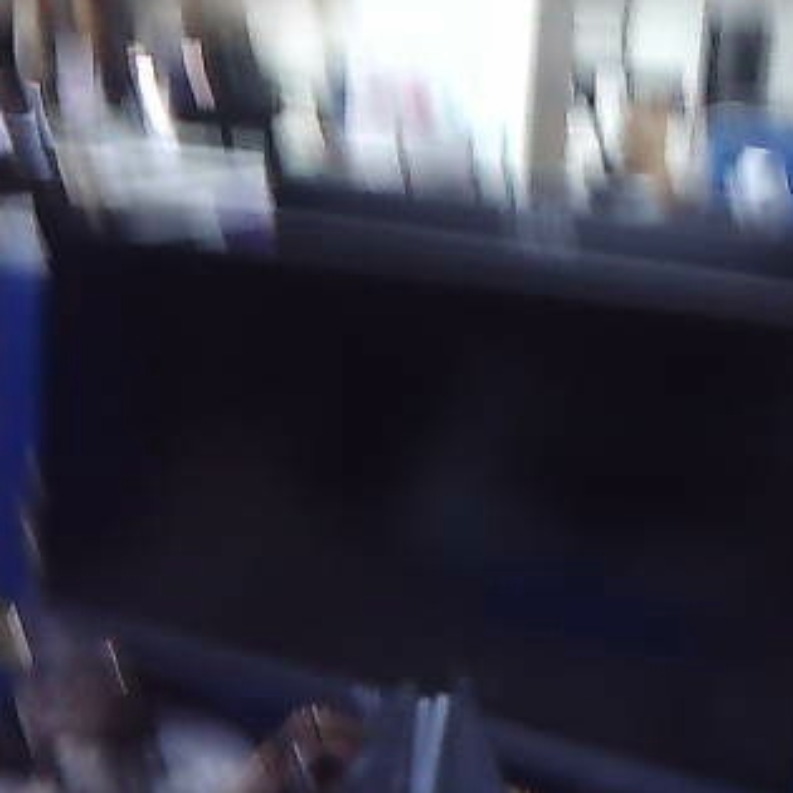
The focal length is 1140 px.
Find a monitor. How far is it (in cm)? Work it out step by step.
Location: (451, 494)
Opposite edges: (400, 678), (466, 238)
Apparent span = sqrt((466 - 400)^2 + (678 - 238)^2) = 445 px
Physical span: about 33.0 cm
Distance from the camera = focal length * physical span / apparent span = 1140 * 33.0 / 445 = 84.5 cm
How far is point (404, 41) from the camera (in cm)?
499.6
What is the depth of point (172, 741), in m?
1.03
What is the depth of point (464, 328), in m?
0.77
